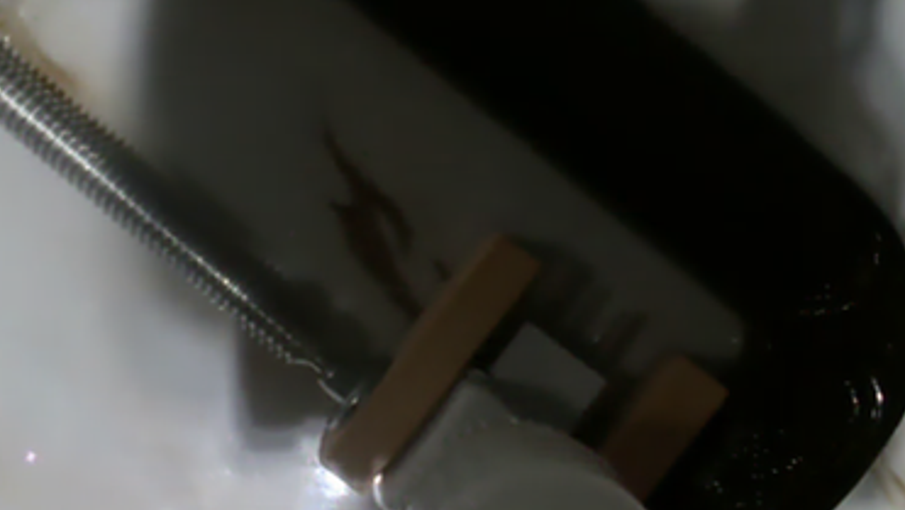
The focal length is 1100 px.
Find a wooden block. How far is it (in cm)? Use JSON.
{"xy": [364, 442], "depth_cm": 27.9}
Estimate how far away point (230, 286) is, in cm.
29.6
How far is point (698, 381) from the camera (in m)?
0.28
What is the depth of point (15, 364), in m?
0.31
